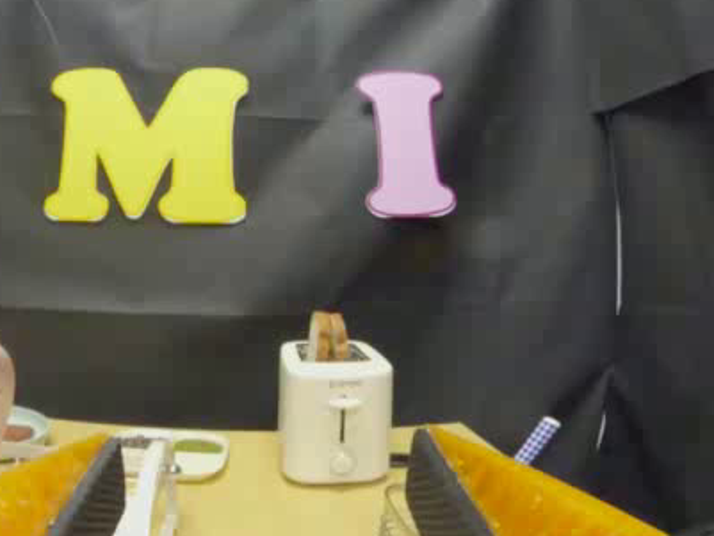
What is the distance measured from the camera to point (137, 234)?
0.909 metres

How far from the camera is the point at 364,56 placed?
1.029m

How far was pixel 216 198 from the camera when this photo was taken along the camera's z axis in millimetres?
948

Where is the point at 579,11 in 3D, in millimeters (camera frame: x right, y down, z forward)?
(517, -626, 1082)

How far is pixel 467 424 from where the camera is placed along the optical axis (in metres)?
1.032

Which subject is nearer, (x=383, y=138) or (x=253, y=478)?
(x=253, y=478)

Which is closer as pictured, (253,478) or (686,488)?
(253,478)

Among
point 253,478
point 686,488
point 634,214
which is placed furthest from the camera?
point 634,214

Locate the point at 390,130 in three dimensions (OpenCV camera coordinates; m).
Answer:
(0.066, -0.283, 1.019)

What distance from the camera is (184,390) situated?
910 millimetres

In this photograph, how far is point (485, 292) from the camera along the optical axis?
1058 millimetres

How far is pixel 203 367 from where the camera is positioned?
0.921 meters

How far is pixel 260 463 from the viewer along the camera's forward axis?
664 millimetres

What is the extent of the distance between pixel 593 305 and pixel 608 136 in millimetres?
392

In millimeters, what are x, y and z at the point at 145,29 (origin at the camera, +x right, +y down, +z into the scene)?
(-380, -501, 916)

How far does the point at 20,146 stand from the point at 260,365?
60.6 centimetres

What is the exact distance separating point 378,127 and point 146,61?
44.5 cm

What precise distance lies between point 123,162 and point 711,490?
1.195 metres

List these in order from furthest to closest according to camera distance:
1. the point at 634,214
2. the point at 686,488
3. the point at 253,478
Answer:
1. the point at 634,214
2. the point at 686,488
3. the point at 253,478

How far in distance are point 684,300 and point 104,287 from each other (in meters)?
0.991

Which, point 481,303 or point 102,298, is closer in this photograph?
point 102,298

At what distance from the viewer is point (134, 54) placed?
912 millimetres

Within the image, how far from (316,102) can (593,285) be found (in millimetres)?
665
